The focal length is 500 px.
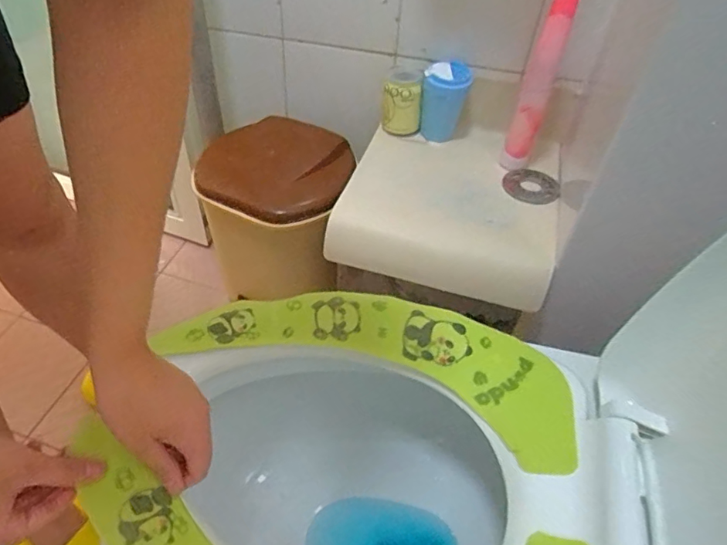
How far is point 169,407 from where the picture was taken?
0.353 meters

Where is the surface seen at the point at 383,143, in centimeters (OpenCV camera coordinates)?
(3.3, -22.0, 85.2)

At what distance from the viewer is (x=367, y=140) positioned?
34.58 inches

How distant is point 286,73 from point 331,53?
0.310ft

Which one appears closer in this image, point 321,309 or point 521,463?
point 521,463

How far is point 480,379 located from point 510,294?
20.4 centimetres

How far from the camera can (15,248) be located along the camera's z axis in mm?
516

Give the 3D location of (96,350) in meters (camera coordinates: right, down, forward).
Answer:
(-0.184, 0.054, 0.328)

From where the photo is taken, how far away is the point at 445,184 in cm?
77.5

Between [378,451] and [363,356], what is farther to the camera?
[378,451]

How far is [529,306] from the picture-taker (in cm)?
66.1

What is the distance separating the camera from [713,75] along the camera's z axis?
1.564ft

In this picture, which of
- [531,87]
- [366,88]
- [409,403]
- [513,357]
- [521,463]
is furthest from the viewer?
[366,88]

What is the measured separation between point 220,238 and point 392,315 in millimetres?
522

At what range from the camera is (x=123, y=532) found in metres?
0.344

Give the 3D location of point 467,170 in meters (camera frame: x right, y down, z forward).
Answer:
(0.165, -0.163, 0.806)

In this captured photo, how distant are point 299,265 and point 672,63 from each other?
0.561m

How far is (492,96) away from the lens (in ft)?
2.728

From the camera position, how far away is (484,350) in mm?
493

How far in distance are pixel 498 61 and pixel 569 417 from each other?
59.8 cm

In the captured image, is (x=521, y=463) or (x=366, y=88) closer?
(x=521, y=463)

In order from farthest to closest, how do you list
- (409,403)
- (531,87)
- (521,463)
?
(531,87) → (409,403) → (521,463)

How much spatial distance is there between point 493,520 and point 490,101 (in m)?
0.622
